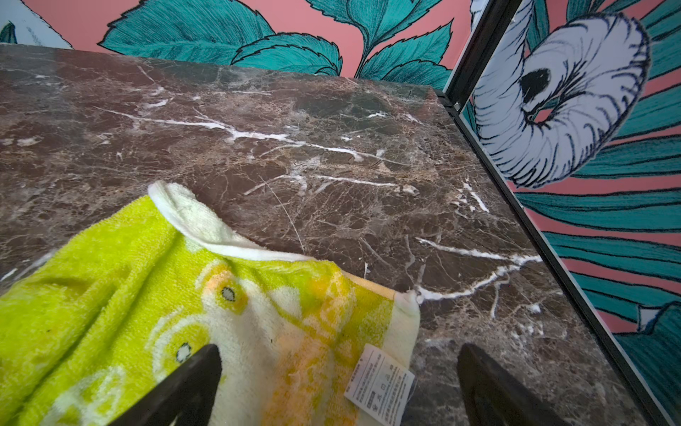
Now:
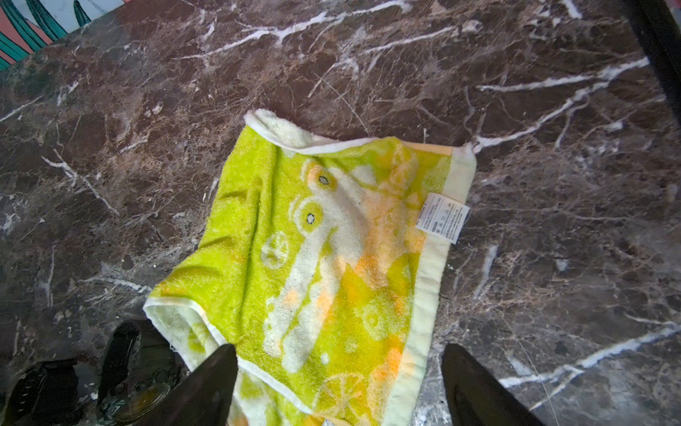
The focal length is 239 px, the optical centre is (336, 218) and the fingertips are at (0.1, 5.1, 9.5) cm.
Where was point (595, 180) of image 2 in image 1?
[534, 364]
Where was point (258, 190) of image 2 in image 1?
[114, 284]
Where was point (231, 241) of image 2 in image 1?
out of view
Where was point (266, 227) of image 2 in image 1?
[93, 353]
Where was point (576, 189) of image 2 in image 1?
[520, 371]
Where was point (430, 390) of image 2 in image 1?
out of view
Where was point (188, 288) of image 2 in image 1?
out of view
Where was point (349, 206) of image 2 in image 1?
[254, 343]
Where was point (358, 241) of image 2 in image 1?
[251, 412]
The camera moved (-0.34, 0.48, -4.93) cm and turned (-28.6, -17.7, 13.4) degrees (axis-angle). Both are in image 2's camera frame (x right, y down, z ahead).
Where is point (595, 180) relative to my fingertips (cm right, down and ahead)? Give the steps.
Match in image 1: (534, 364)
Lens distortion: small
Corrected for the turn = (534, 364) rotated by (28.6, 17.7, -13.4) degrees = (684, 189)
Shift in x = 684 - 595 = 89 px
Pixels from centre = 684 - 336 = 348 px
Depth = (focal length * move right - pixels from centre * move ahead) / shift = (239 * (-0.34) - 348 * (-4.93)) / 89 = (-81.26 - (-1715.64)) / 89 = 1634.38 / 89 = 18.4 cm
Right of the camera = (x - centre x) * depth / focal length = (595 - 336) * 18.4 / 239 = 19.9 cm
Down from the camera = (y - centre y) * depth / focal length = (180 - 218) * 18.4 / 239 = -2.9 cm
Offset = (right, down, depth) - fingertips = (19.9, -2.9, 18.4) - (0.1, 5.1, 9.5) = (19.8, -8.0, 8.9) cm
Would closing now pinch that exact spot? no
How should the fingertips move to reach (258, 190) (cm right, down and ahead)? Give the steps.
Match in image 1: (114, 284)
Lens distortion: small
Corrected for the turn = (114, 284) rotated by (28.6, 17.7, -13.4) degrees = (233, 193)
Shift in x = 233 - 258 = -25 px
Pixels from centre = 233 - 336 = -103 px
Depth = (focal length * move right - pixels from centre * move ahead) / shift = (239 * (-0.34) - (-103) * (-4.93)) / (-25) = (-81.26 - 507.79) / (-25) = -589.05 / (-25) = 23.6 cm
Right of the camera ~ -7.8 cm
Down from the camera ~ -2.6 cm
Offset = (right, down, depth) - fingertips = (-7.8, -2.6, 23.6) - (0.1, 5.1, 9.5) = (-7.9, -7.7, 14.1) cm
Would closing now pinch that exact spot? no
